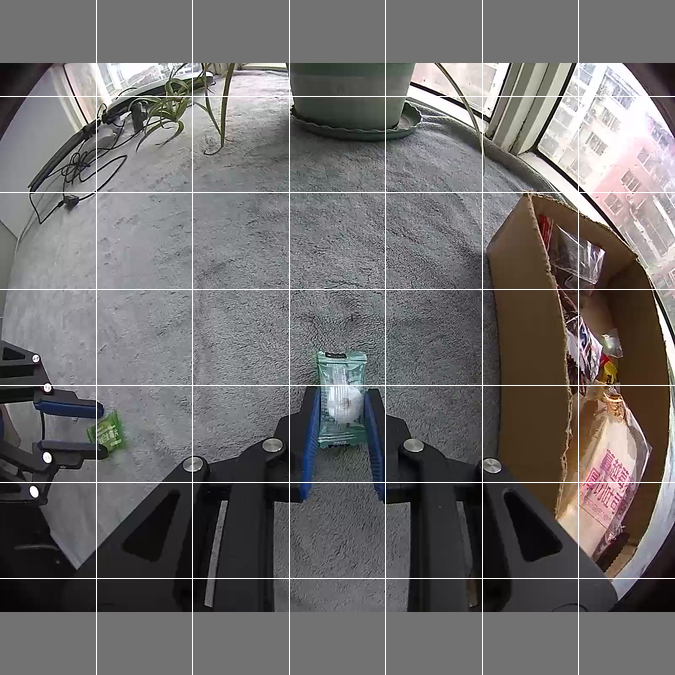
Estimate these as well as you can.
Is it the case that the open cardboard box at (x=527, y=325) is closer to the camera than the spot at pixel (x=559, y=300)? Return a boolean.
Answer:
false
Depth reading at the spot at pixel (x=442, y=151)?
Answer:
From where the picture was taken, the spot at pixel (x=442, y=151) is about 8.3 inches away.
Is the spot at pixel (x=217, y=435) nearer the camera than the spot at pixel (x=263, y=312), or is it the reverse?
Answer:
When the spot at pixel (x=217, y=435) and the spot at pixel (x=263, y=312) are compared by distance to the camera, the closer is the spot at pixel (x=217, y=435).
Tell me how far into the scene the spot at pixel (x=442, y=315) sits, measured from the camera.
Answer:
Measured from the camera, the spot at pixel (x=442, y=315) is 5.7 inches away.
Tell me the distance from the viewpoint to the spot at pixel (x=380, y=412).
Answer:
Looking through the camera, the spot at pixel (x=380, y=412) is about 3.9 inches away.
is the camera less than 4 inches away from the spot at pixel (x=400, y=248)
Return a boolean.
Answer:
false
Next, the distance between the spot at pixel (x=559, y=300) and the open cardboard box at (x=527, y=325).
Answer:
In the real scene, the spot at pixel (x=559, y=300) and the open cardboard box at (x=527, y=325) are separated by 1.1 inches, point to point.
